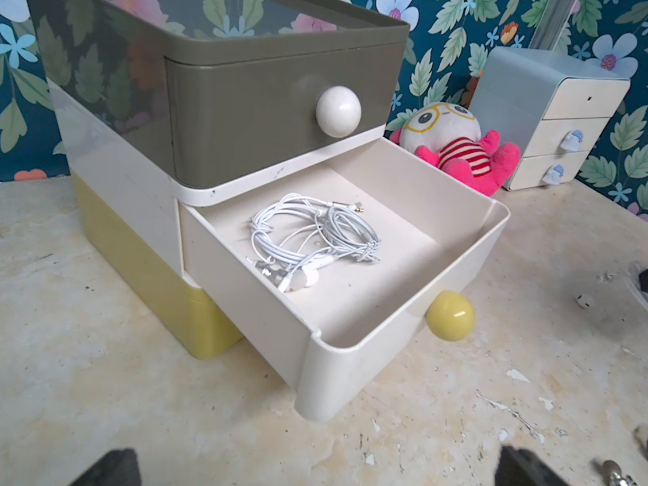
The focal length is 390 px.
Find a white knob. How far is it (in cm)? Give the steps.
Location: (337, 103)
Opposite edges: (315, 111), (361, 111)
Size in pixels = 361 - 315 = 46 px
True size ≈ 2.8 cm
Depth = focal length · true size / size in pixels = 390 · 2.8 / 46 = 23.7 cm
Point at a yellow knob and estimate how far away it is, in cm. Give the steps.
Location: (452, 316)
Opposite edges: (438, 336), (465, 297)
Size in pixels = √((465 - 438)² + (336 - 297)²) = 47 px
True size ≈ 2.7 cm
Depth = focal length · true size / size in pixels = 390 · 2.7 / 47 = 22.4 cm
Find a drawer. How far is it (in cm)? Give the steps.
Location: (383, 289)
Opposite edges: (236, 326), (434, 167)
Size in pixels = √((434 - 236)² + (326 - 167)²) = 254 px
True size ≈ 18.0 cm
Depth = focal length · true size / size in pixels = 390 · 18.0 / 254 = 27.6 cm
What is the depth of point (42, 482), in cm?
22.6
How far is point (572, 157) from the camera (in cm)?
62.6
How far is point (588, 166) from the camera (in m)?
0.727
